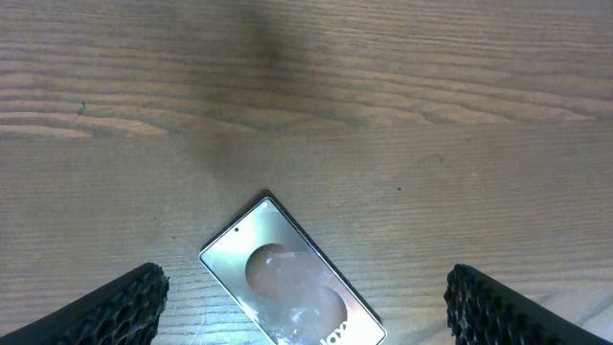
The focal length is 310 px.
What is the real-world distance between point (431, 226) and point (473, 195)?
56mm

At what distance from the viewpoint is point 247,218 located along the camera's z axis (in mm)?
259

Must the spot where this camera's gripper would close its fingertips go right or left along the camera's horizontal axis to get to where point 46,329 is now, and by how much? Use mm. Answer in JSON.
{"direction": "left", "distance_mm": 49}

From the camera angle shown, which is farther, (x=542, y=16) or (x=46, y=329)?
(x=542, y=16)

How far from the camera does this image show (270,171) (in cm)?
27.6

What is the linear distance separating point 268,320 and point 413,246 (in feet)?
0.48

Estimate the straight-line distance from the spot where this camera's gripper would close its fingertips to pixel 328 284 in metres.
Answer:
0.18

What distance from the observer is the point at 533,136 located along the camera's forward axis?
326 millimetres

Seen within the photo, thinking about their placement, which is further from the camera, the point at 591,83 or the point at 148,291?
the point at 591,83

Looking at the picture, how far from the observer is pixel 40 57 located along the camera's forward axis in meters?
0.25

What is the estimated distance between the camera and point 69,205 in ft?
0.81

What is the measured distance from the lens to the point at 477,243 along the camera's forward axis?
0.994 ft

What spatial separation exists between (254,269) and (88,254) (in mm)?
132

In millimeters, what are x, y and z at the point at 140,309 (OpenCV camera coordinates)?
(-48, 38, 87)

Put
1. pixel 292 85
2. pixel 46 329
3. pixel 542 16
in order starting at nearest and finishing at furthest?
1. pixel 46 329
2. pixel 292 85
3. pixel 542 16

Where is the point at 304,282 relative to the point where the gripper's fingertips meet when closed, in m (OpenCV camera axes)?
(-0.003, 0.059, 0.168)

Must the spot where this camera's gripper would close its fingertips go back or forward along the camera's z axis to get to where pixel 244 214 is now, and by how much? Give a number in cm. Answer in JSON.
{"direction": "forward", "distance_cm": 16.4}

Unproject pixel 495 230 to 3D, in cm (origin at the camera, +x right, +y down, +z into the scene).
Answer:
(18.6, 5.7, 30.8)

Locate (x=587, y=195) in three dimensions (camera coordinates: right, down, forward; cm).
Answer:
(29.9, 2.5, 33.0)

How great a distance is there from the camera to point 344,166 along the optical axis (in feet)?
0.94

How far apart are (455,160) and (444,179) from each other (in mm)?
23

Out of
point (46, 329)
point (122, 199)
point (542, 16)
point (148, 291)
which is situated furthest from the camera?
point (542, 16)

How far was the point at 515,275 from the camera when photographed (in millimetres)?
306

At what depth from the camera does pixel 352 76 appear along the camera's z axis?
0.30 meters

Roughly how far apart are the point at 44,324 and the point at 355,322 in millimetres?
246

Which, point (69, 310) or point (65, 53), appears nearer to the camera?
point (69, 310)

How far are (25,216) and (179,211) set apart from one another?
0.12m
